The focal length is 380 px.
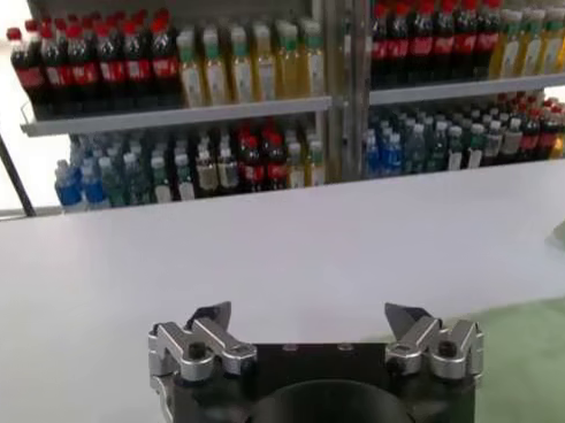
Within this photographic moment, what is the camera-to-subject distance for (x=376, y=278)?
34.1 centimetres

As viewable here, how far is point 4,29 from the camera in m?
1.393

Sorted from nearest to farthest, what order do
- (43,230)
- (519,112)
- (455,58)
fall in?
(43,230) < (455,58) < (519,112)

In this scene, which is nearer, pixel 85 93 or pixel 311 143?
pixel 85 93

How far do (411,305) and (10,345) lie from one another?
32.3 cm

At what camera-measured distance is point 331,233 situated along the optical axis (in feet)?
1.324

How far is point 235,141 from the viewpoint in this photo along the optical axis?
126.7 centimetres

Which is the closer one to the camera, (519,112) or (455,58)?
(455,58)

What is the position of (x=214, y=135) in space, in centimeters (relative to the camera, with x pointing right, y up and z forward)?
(-23.8, 26.8, 134.3)

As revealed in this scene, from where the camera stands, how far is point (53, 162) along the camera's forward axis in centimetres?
166.6

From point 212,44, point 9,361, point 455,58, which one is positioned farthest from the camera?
point 455,58

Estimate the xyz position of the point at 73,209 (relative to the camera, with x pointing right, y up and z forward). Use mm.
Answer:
(-666, 5, 1209)

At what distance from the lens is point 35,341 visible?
0.300 meters

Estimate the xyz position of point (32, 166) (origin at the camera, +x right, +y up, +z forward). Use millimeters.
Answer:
(-1102, 200, 1679)

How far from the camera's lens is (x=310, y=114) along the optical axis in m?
1.392

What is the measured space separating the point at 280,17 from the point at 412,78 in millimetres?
512

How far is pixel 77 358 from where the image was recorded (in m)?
0.284

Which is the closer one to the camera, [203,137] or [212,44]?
[212,44]

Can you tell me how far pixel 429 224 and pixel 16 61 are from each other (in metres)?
1.120

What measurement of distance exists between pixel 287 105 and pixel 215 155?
0.930ft

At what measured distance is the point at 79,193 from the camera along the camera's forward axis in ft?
3.910

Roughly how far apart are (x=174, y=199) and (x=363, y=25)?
29.73 inches

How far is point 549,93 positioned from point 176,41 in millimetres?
1740
